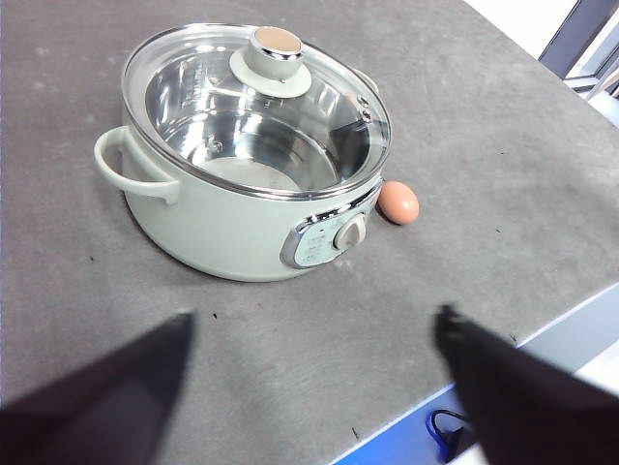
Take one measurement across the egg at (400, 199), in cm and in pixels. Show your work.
Actual span ≈ 4.3 cm
Edge pixels: (385, 215), (410, 190)
Apparent span = sqrt((410 - 385)^2 + (215 - 190)^2) = 35 px
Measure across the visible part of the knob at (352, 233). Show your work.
Actual span ≈ 3.5 cm
Edge pixels: (338, 248), (365, 220)
Apparent span = sqrt((365 - 338)^2 + (248 - 220)^2) = 39 px
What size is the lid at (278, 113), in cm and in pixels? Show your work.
Actual span ≈ 23.6 cm
Edge pixels: (125, 104), (388, 120)
Apparent span = sqrt((388 - 125)^2 + (120 - 104)^2) = 263 px
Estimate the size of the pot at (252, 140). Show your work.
Actual span ≈ 22.0 cm
Edge pixels: (124, 104), (375, 201)
Apparent span = sqrt((375 - 124)^2 + (201 - 104)^2) = 269 px
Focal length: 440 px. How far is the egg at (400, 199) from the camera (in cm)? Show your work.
Distance from the camera = focal length * actual span / apparent span = 440 * 4.3 / 35 = 54.1 cm
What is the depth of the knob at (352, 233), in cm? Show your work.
Distance from the camera = focal length * actual span / apparent span = 440 * 3.5 / 39 = 39.5 cm
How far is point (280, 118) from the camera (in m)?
0.497
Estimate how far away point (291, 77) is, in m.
0.367
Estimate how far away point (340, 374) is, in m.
0.401
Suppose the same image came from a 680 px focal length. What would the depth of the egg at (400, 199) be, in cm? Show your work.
Distance from the camera = focal length * actual span / apparent span = 680 * 4.3 / 35 = 83.5 cm
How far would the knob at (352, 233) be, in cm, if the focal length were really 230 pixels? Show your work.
Distance from the camera = focal length * actual span / apparent span = 230 * 3.5 / 39 = 20.6 cm
